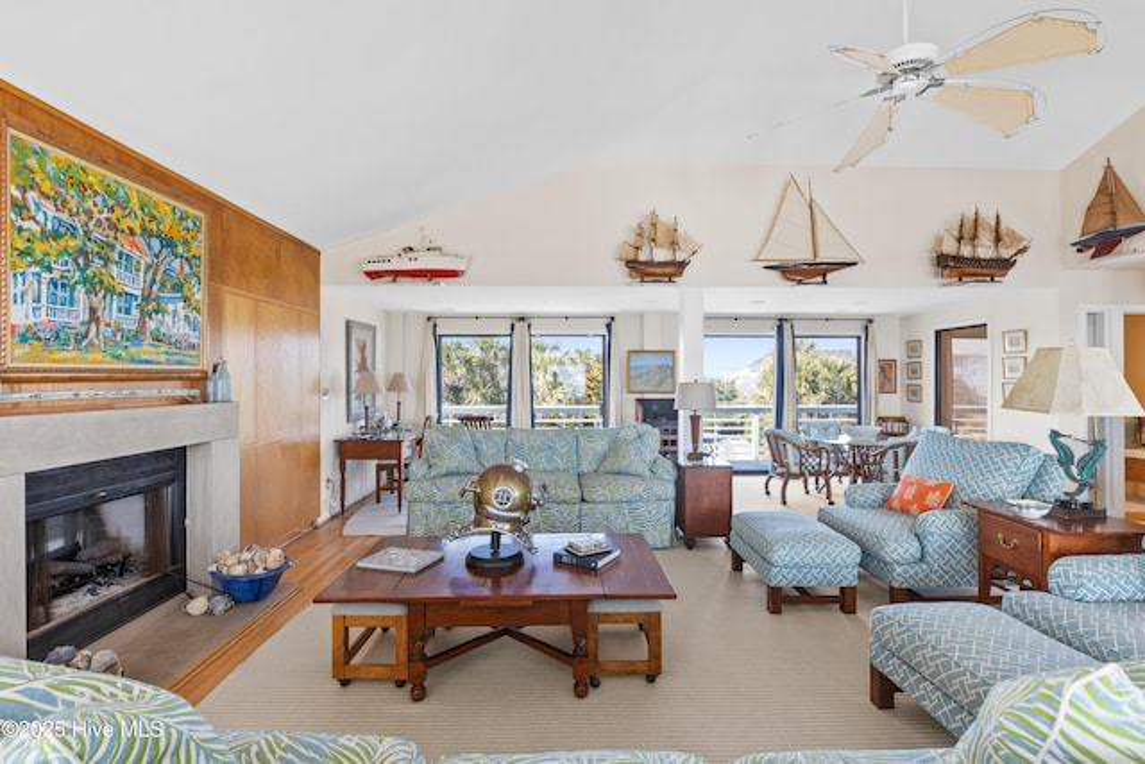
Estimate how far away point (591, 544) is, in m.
2.867
